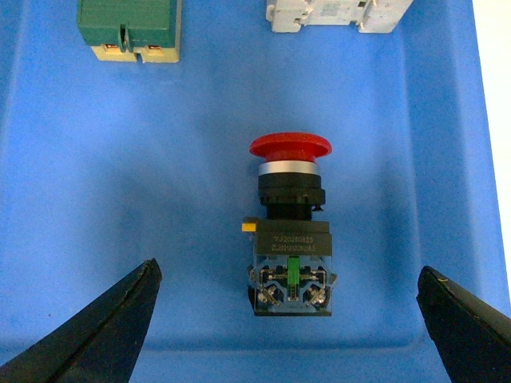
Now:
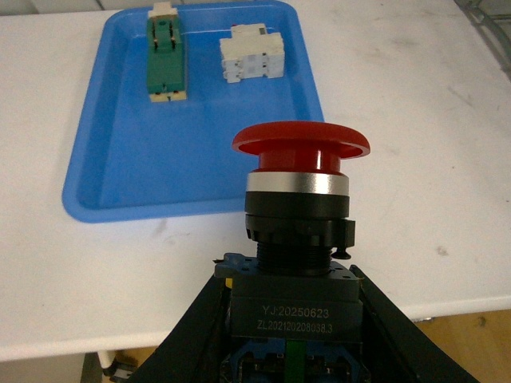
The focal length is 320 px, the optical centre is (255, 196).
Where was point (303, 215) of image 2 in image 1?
moved
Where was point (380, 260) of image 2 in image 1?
out of view
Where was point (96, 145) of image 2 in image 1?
out of view
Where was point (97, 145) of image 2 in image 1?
out of view
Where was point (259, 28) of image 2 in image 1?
out of view
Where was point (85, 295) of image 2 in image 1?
out of view
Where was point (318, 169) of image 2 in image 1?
moved
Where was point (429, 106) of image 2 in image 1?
out of view
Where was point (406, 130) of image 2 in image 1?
out of view
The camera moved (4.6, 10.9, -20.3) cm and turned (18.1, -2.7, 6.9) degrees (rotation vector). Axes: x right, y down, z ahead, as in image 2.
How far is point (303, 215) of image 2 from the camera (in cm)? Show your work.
In image 1: it moved, so can't triangulate
Depth ≈ 7.8 cm
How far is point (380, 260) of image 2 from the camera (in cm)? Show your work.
In image 1: out of view, so can't triangulate
Depth ≈ 29.6 cm
